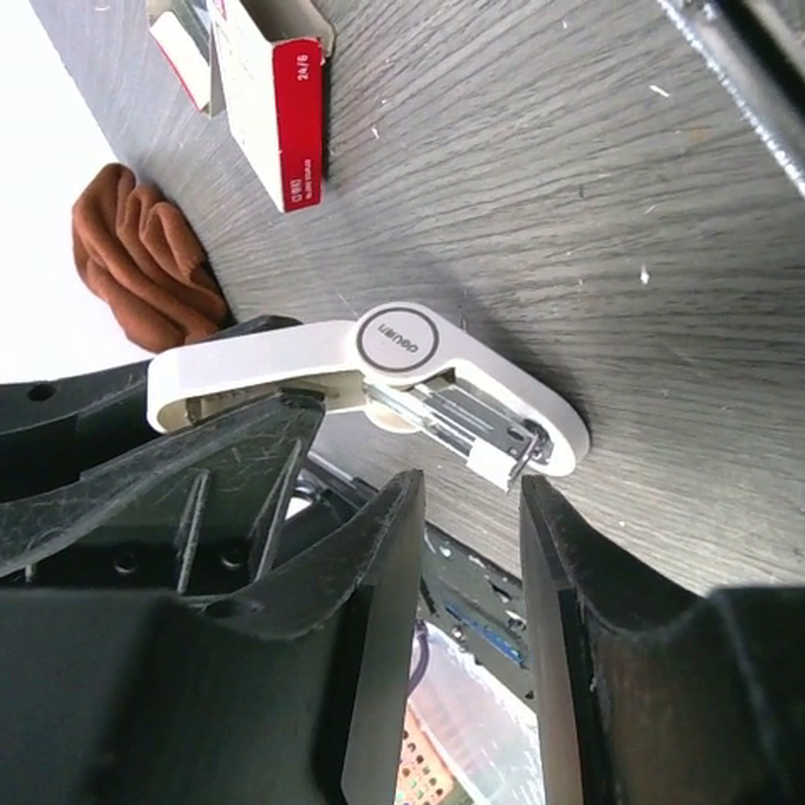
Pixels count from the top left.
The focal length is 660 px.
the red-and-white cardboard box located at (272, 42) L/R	left
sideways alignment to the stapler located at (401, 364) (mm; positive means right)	-18
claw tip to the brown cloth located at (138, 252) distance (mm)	415
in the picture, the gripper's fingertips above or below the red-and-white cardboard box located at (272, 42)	below
